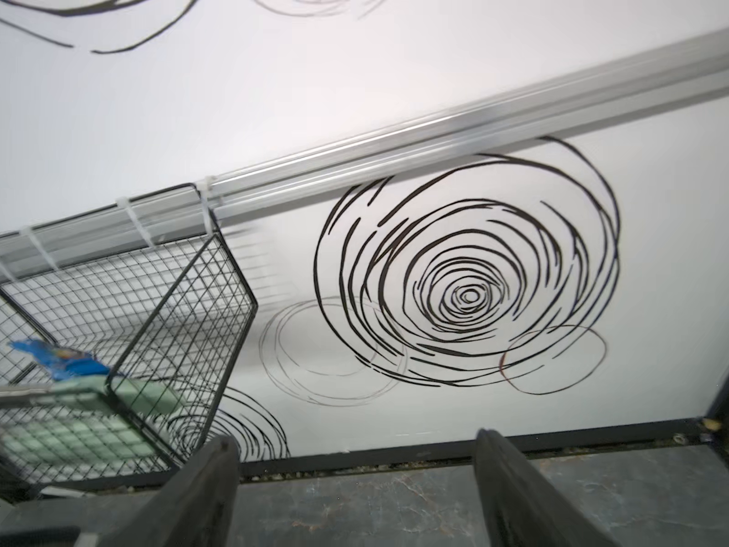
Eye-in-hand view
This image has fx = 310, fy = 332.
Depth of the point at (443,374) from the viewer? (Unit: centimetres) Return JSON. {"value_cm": 41.7}
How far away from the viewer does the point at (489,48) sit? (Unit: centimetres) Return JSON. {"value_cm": 22.4}
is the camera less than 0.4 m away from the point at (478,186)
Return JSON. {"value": true}
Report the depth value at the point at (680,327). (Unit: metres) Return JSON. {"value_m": 0.356}
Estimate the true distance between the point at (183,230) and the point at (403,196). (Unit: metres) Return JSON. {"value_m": 0.205}
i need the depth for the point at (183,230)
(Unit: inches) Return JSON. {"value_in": 10.8}
